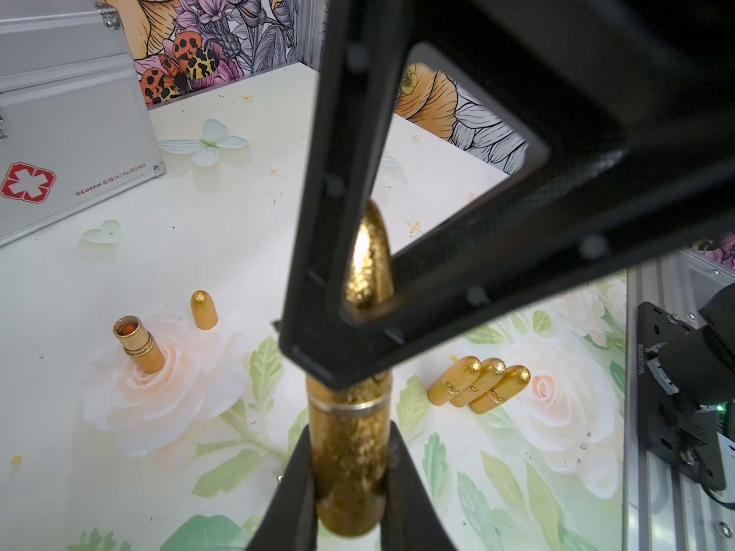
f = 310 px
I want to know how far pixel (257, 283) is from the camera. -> about 12.7 inches
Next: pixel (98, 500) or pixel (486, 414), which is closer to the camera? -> pixel (98, 500)
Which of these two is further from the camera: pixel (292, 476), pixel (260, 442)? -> pixel (260, 442)
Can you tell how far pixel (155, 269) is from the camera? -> about 12.0 inches
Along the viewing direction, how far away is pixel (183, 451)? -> about 8.9 inches
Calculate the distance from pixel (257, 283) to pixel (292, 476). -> about 10.7 inches
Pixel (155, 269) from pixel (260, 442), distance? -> about 7.7 inches
